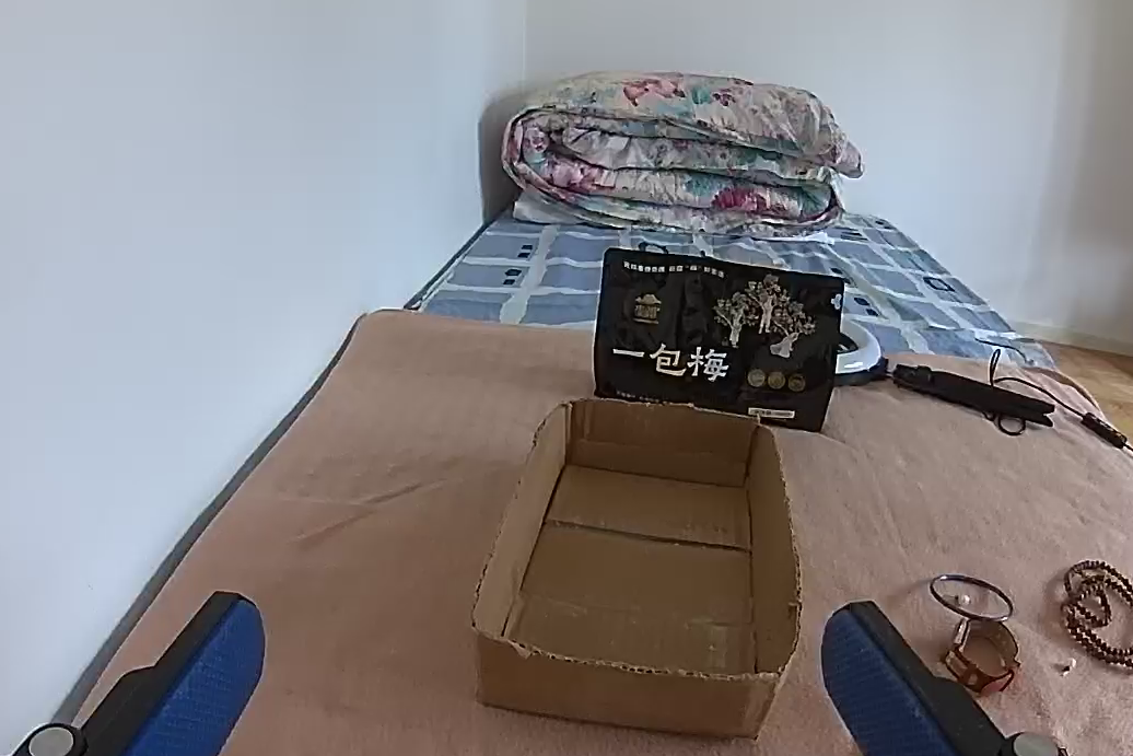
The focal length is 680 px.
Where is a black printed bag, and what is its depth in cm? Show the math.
Location: (717, 355)
Edge pixels: (596, 320), (838, 356)
Size in the image = √((838 − 596)² + (356 − 320)²) = 245 px
Actual size ≈ 23.8 cm
Depth = focal length × actual size / size in the image = 680 × 23.8 / 245 = 66.1 cm
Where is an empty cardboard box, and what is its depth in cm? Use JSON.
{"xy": [632, 580], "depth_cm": 44.7}
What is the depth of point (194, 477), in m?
0.501
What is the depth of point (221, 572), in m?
0.442
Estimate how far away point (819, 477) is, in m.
0.562
